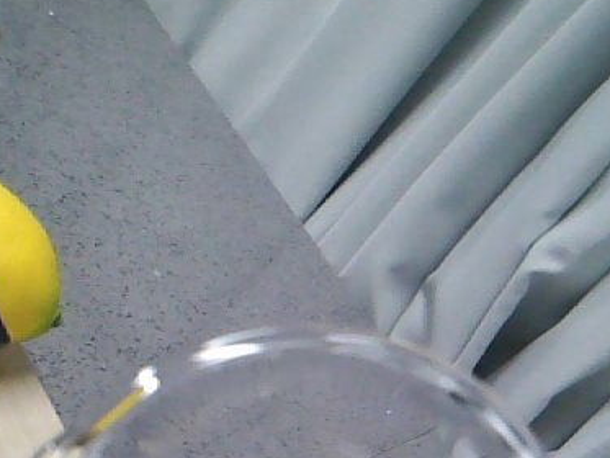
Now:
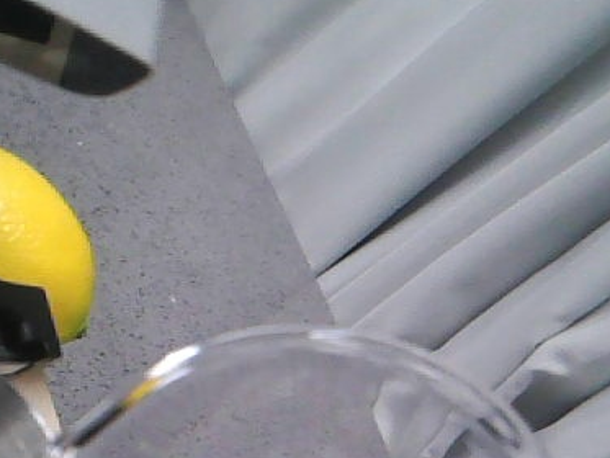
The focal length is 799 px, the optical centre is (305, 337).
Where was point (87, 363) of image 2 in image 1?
[78, 350]
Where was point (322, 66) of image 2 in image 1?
[269, 6]
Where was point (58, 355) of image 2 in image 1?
[10, 343]
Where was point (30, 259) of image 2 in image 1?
out of view
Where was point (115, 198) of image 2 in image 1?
[80, 182]
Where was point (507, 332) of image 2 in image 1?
[499, 239]
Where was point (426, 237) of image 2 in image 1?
[402, 160]
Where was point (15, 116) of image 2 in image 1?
out of view
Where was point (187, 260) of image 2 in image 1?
[165, 230]
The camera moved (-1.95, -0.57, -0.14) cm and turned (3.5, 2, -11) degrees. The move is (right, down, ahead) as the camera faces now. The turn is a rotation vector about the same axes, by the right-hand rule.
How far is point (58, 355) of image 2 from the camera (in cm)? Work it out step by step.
In image 1: (10, 343)
Lens distortion: small
Corrected for the turn = (10, 343) rotated by (-3.5, -2, 11) degrees = (-22, 332)
Shift in x = -22 - 58 = -80 px
Pixels from centre = -22 - 305 = -327 px
Depth = (focal length * move right - pixels from centre * move ahead) / shift = (799 * (-1.95) - (-327) * (-0.14)) / (-80) = (-1558.05 - 45.78) / (-80) = -1603.83 / (-80) = 20.0 cm
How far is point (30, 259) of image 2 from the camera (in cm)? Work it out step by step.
In image 1: out of view, so can't triangulate
Estimated depth ~ 28.0 cm
